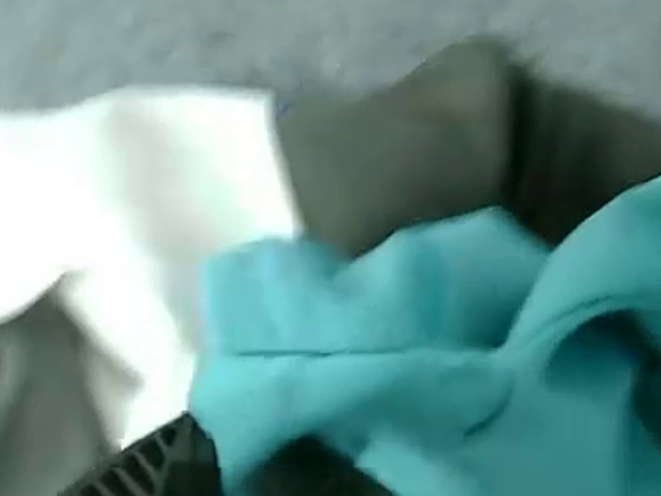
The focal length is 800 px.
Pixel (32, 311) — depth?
approximately 205 mm
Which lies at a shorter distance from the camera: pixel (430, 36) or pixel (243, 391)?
pixel (243, 391)
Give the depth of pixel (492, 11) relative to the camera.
approximately 278 mm
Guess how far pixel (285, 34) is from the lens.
approximately 303 mm
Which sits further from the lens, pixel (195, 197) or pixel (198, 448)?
pixel (195, 197)
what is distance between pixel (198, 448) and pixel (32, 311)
approximately 107 mm
